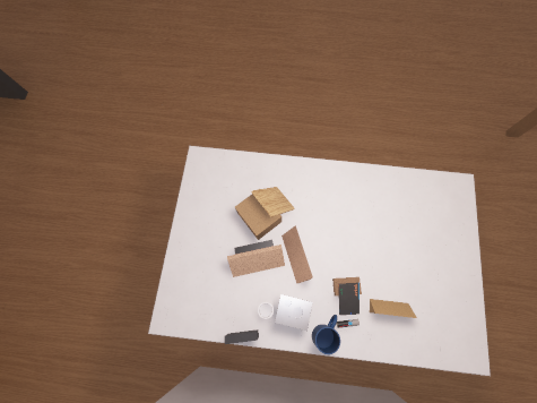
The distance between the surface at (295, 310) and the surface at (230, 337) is 7.7 in.
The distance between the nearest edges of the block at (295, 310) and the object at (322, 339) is 0.9 in.
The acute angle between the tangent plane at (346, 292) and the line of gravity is 60 degrees.
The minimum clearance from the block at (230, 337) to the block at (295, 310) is 2.1 in.
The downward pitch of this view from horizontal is 73 degrees.
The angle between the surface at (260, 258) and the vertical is 36 degrees.
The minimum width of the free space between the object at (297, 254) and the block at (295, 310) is 1.6 in.
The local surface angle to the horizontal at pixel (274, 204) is 54 degrees.
